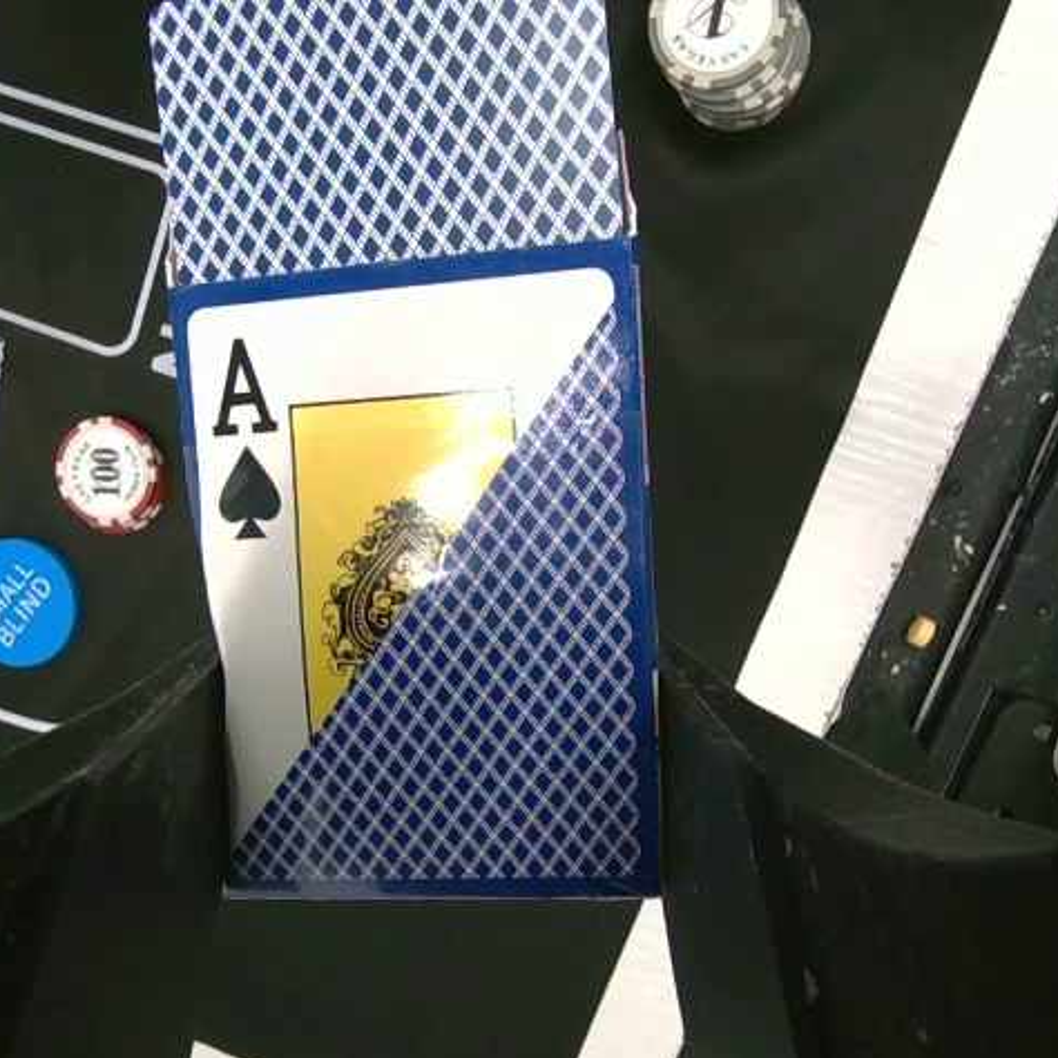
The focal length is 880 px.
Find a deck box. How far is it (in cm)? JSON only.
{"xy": [436, 559], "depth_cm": 11.8}
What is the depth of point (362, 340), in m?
0.117
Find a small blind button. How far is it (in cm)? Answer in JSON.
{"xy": [16, 603], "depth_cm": 33.9}
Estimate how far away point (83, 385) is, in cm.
32.8
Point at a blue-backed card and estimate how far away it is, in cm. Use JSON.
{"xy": [385, 135], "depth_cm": 11.3}
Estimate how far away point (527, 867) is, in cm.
12.0
